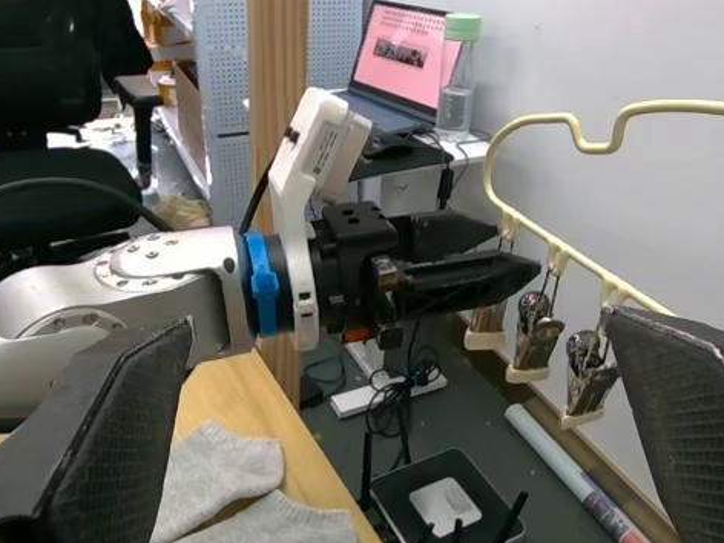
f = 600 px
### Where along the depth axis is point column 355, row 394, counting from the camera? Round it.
57 in

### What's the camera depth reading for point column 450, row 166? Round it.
47 in

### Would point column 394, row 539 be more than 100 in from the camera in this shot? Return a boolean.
false

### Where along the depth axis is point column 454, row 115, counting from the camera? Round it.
51 in

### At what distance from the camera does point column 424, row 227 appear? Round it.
13 in

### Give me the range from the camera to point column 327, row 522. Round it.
17 in

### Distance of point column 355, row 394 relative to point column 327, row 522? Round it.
41 in

